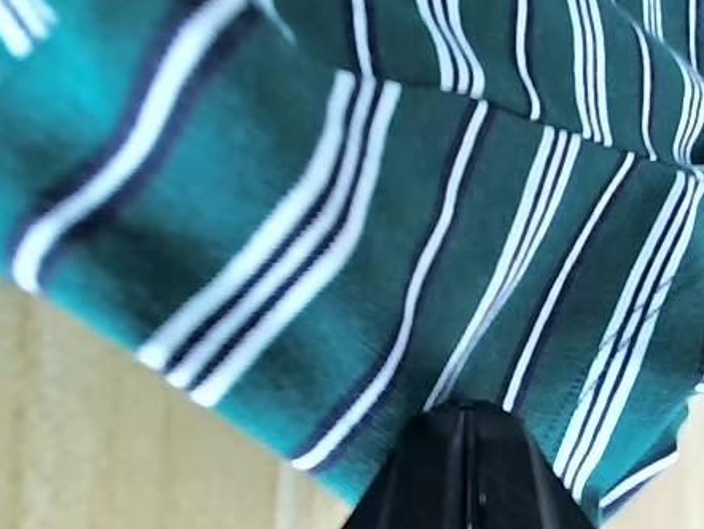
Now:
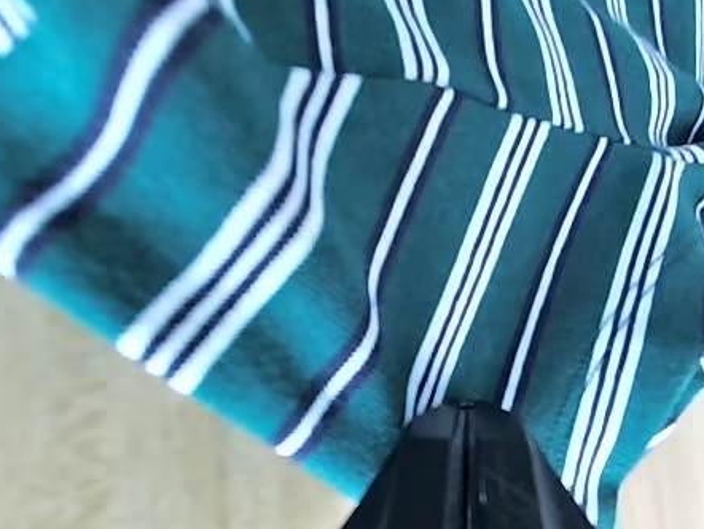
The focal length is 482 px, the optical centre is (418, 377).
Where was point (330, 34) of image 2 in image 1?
moved
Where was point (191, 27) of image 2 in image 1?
moved
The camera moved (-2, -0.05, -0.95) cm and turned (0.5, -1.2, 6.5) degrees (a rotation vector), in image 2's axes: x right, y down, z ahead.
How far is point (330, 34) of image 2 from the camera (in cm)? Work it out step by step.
In image 1: it moved, so can't triangulate
Estimated depth: about 8.8 cm
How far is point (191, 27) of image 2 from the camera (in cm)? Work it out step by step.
In image 1: it moved, so can't triangulate
Estimated depth: about 7.7 cm
